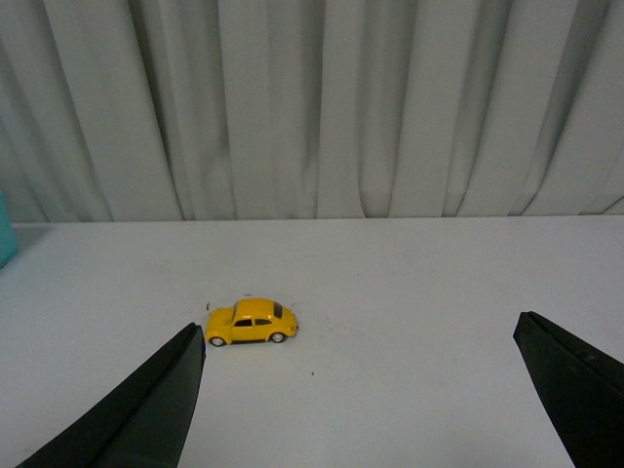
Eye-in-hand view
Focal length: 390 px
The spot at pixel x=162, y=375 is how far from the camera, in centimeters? 7.9 cm, roughly.
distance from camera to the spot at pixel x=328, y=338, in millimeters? Roughly 455 mm.
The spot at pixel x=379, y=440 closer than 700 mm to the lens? Yes.
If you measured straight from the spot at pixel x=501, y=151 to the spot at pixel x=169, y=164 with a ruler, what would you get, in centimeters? Roughly 52.5 cm in a straight line.
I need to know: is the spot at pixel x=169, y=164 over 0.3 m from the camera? Yes.
